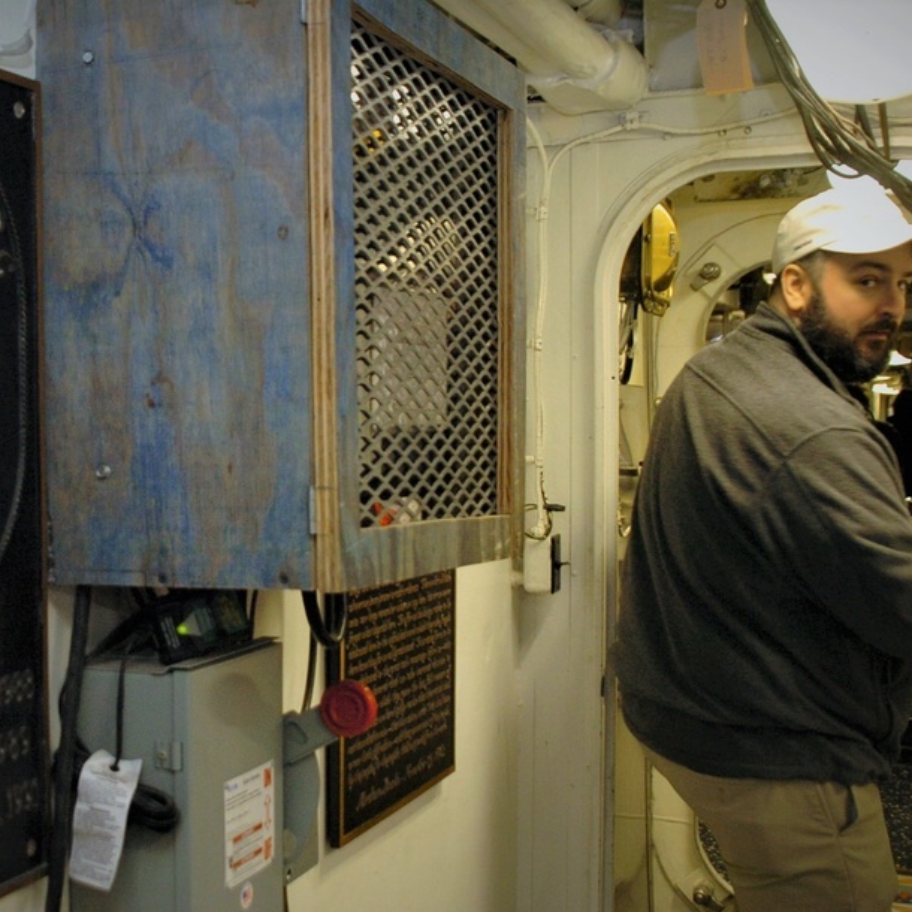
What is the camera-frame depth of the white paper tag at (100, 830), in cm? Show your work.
Edge pixels: (112, 755), (82, 886)
Actual span parallel to the image plane ≈ 16.5 cm
Span in pixels = √((112 − 82)² + (886 − 755)²) = 134 px
Focal length ≈ 1200 px
Distance from the camera = focal length × actual span / span in pixels = 1200 × 16.5 / 134 = 147.8 cm
